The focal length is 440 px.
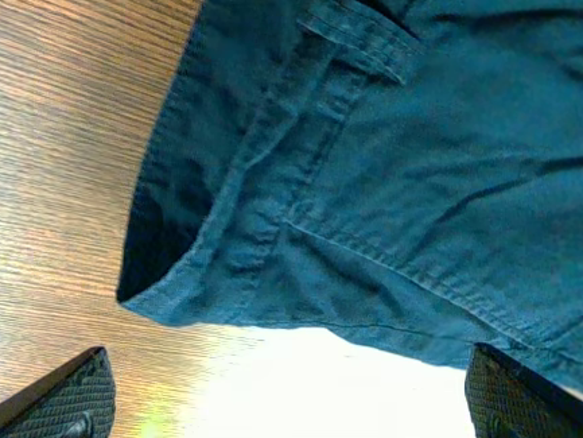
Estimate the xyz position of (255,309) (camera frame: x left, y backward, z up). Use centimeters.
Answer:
(1.3, -15.2, -3.1)

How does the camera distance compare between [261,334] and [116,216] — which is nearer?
[116,216]

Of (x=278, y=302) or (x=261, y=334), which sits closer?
(x=278, y=302)

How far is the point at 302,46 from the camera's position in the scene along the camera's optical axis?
116mm

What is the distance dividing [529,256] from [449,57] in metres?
0.094

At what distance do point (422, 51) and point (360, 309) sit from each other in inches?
4.00

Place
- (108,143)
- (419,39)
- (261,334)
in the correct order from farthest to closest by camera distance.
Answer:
(261,334)
(108,143)
(419,39)

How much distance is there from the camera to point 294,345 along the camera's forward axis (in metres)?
0.211

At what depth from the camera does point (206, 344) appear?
0.201 meters

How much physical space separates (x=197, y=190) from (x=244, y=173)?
0.044m

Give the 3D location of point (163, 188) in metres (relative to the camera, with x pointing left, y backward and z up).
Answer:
(0.044, -0.151, 0.011)

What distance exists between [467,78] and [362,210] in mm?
53

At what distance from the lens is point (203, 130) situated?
0.146 metres

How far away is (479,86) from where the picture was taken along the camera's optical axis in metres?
0.135

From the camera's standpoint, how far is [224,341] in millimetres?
202

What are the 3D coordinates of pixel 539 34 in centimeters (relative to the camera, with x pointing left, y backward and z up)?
(-7.5, -12.9, 5.5)

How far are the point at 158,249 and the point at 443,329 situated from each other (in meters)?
0.132

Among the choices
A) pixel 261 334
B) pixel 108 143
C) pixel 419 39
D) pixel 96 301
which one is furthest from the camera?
pixel 261 334

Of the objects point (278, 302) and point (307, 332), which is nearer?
point (278, 302)

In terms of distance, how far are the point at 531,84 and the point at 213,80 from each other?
3.95 inches

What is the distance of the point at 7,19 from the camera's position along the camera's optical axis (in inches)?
4.89

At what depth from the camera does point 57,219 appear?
0.158 metres

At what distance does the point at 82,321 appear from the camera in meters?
0.184
